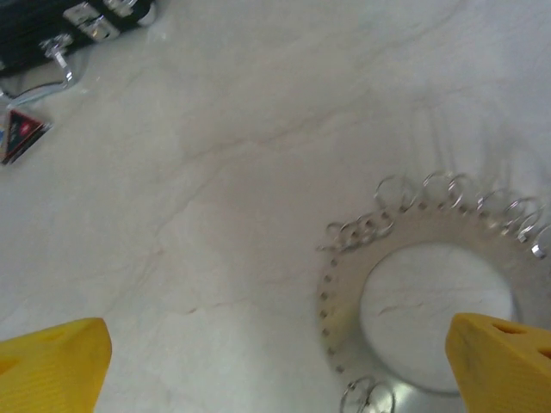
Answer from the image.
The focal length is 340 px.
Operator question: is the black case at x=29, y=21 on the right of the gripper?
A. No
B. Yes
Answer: A
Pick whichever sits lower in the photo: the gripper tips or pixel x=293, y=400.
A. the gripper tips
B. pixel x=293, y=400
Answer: B
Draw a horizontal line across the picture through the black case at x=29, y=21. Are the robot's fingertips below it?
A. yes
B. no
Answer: A
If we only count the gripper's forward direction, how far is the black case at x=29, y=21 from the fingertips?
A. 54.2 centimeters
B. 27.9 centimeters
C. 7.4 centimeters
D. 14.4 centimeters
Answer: B
